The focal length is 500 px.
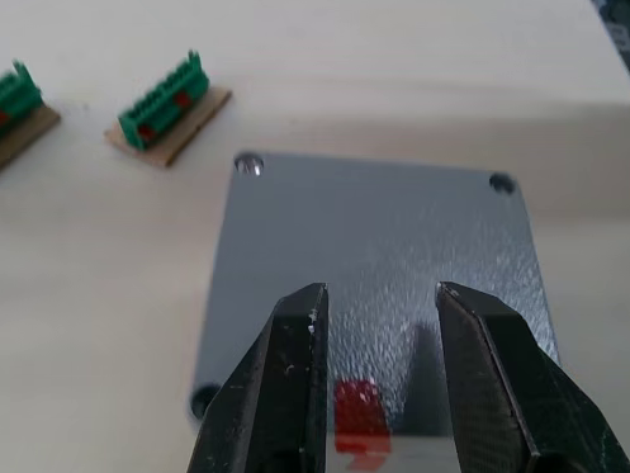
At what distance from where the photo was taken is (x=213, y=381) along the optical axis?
9.9 centimetres

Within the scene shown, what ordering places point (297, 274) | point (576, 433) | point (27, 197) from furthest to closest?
point (27, 197) → point (297, 274) → point (576, 433)

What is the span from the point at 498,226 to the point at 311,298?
2.47 inches

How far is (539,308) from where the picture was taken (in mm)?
112

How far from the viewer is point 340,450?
3.93 inches

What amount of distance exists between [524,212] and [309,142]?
102mm

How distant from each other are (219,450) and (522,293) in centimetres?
8.2

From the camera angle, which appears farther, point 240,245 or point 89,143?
point 89,143

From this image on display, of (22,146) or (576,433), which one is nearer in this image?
(576,433)

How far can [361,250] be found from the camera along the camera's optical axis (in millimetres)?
121

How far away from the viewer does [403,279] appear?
11.6 centimetres

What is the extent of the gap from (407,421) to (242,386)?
0.041 metres

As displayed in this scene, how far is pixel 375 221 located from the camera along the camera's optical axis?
0.416 feet

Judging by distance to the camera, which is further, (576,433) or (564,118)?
(564,118)

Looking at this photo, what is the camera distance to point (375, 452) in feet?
0.320

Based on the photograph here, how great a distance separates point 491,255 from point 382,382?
0.145 feet

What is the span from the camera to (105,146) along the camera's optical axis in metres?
0.200

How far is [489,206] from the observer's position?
0.428 ft

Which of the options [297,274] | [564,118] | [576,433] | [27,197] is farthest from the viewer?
[564,118]

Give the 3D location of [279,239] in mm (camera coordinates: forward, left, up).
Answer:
(130, 9, -1)

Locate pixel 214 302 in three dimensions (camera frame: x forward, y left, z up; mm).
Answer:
(115, 23, -15)

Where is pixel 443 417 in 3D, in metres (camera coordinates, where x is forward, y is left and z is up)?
(0.094, -0.025, -0.035)
